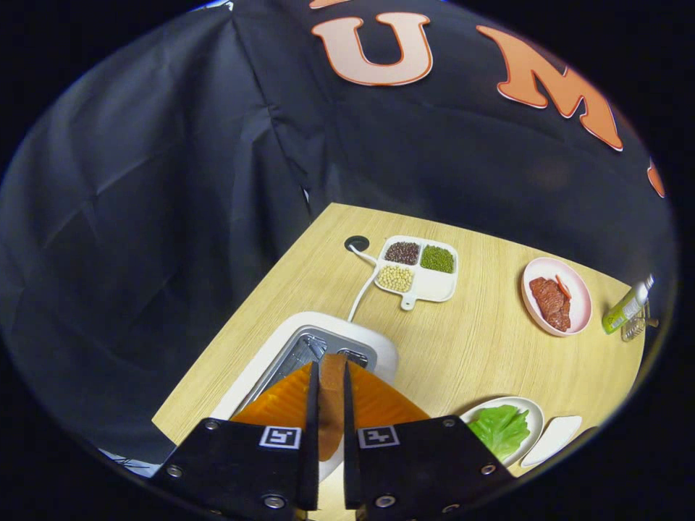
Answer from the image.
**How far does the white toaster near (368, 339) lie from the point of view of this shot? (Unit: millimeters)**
roughly 190 millimeters

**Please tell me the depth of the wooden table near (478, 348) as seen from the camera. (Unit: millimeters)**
roughly 321 millimeters

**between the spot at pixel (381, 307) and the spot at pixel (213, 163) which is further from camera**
the spot at pixel (213, 163)

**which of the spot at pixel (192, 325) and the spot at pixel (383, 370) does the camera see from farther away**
the spot at pixel (192, 325)

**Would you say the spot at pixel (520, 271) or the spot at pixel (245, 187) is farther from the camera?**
the spot at pixel (245, 187)

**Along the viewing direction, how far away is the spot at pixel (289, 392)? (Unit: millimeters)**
roughly 99 millimeters

